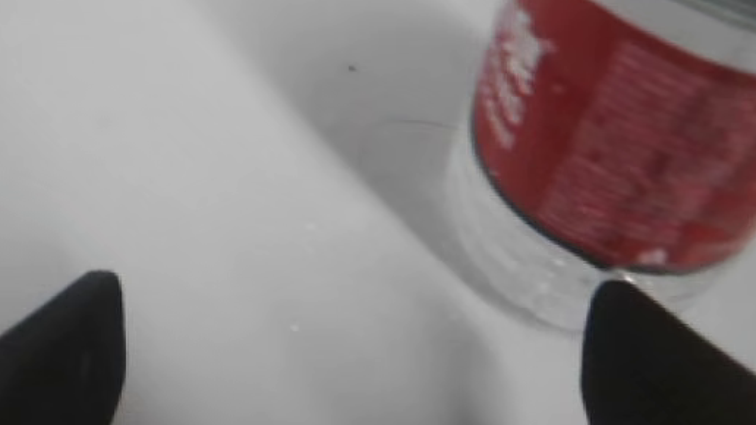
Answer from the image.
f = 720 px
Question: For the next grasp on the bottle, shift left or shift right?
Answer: right

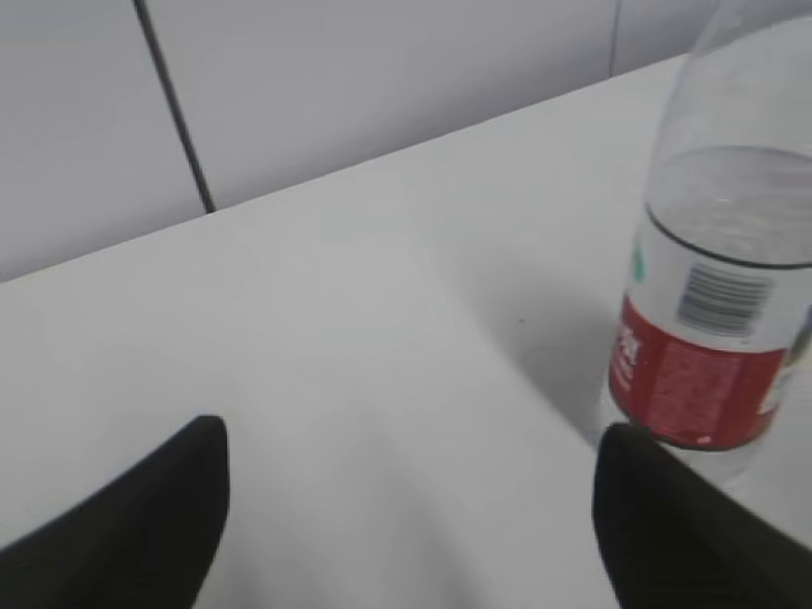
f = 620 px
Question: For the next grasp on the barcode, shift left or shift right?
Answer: right

